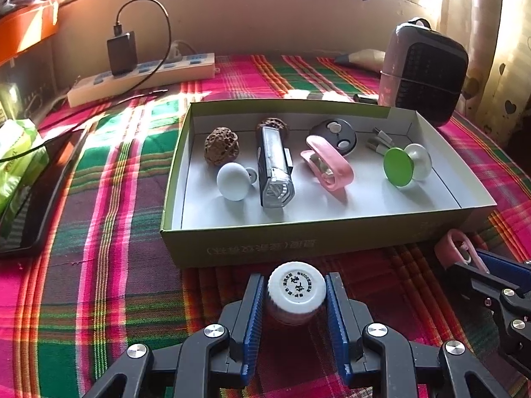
Question: What size is the pink clip at column 326, row 162 along its longest edge (mm)? Answer in JSON.
Answer: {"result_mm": 49}

Question: Need depth of the pink clip at column 326, row 162 from the camera. Use mm. Answer in JSON.
Answer: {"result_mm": 186}

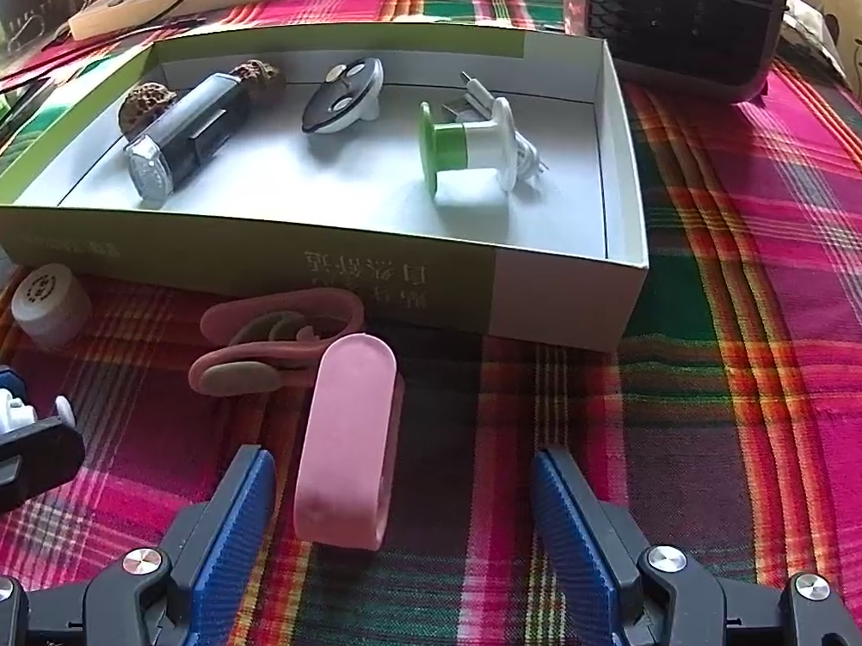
Question: What size is the pink case at column 356, row 403 along its longest edge (mm)? Answer in JSON.
Answer: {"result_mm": 48}

Question: Need depth of the pink case at column 356, row 403 from the camera. Use mm. Answer in JSON.
Answer: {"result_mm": 113}

